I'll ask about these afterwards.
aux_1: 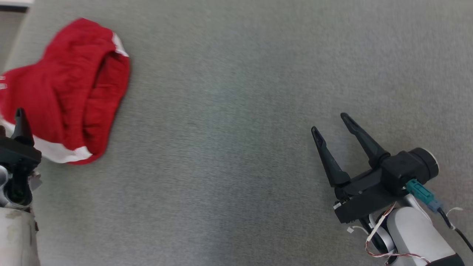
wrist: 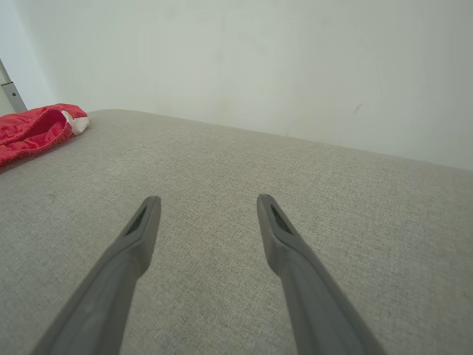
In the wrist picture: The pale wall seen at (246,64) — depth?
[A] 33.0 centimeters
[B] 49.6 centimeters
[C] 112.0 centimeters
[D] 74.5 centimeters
[B]

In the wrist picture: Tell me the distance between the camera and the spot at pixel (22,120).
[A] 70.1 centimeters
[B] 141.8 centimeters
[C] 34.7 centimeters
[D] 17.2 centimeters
[C]

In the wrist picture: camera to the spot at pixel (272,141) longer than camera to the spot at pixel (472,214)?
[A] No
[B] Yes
[B]

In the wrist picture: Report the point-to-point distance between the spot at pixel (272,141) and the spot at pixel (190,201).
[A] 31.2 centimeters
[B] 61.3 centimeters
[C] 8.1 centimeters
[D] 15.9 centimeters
[D]

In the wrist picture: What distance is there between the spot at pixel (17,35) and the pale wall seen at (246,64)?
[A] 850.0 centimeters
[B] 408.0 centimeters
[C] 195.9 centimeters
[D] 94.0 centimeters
[D]

